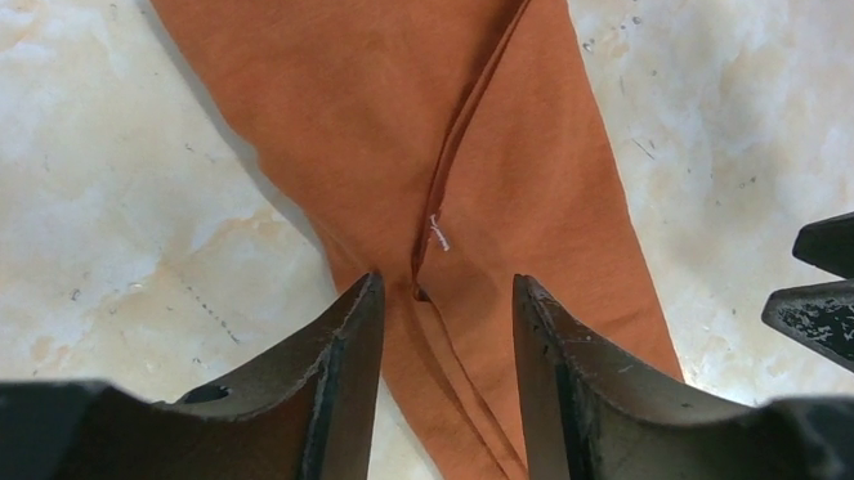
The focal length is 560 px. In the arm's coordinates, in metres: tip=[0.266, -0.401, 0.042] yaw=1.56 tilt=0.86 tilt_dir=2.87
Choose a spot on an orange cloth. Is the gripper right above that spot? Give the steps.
Orange cloth: at (371, 30)
Spot straight below the gripper: (427, 278)
Offset right in the picture ≈ -0.018 m
Offset up in the picture ≈ 0.072 m
Picture right, in the arm's axes = (cos(yaw), sin(yaw)) = (cos(1.56), sin(1.56)) = (0.011, 1.000)
Picture up, in the arm's axes = (-sin(yaw), cos(yaw)) = (-1.000, 0.011)
Move = offset right × picture right + offset up × picture up = -0.018 × (0.011, 1.000) + 0.072 × (-1.000, 0.011) = (-0.072, -0.017) m
New position = tip + move = (0.266, -0.401) + (-0.072, -0.017) = (0.194, -0.418) m
Length of the move = √((-0.072)² + (-0.017)²) = 0.074 m
Lined up (within 0.02 m)? 0.074 ≥ 0.02, so no
